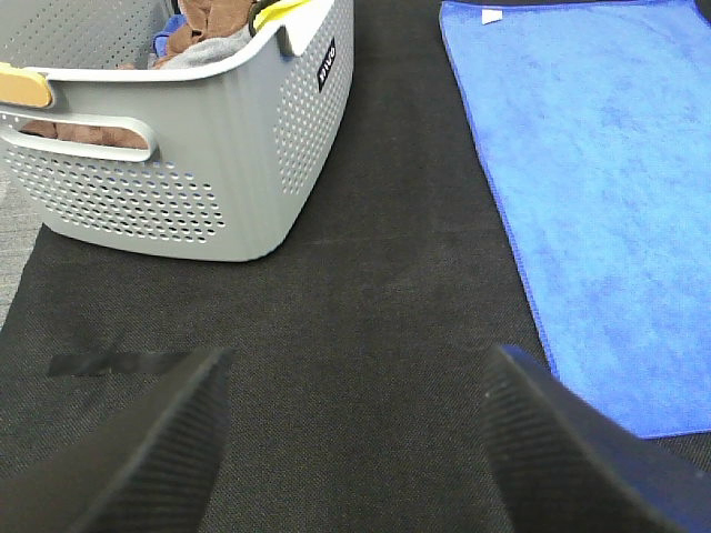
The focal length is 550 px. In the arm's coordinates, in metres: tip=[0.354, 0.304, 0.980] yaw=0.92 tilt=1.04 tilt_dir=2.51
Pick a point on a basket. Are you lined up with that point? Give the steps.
Basket: pixel (238, 130)
Spot straight below the gripper: below the image
Offset right in the image ~ -0.076 m
Offset up in the image ~ 0.231 m
Image right, in the arm's axes = (cos(yaw), sin(yaw)) = (cos(0.92), sin(0.92)) = (0.606, 0.796)
Image up, in the arm's axes = (-sin(yaw), cos(yaw)) = (-0.796, 0.606)
Move = offset right * image right + offset up * image up = -0.076 * (0.606, 0.796) + 0.231 * (-0.796, 0.606) = (-0.230, 0.079) m
Goal = tip + move = (0.354, 0.304) + (-0.230, 0.079) = (0.124, 0.383) m
Distance to move = sqrt((-0.230)**2 + 0.079**2) = 0.243 m
Lined up (within 0.02 m)? 0.243 >= 0.02, so no
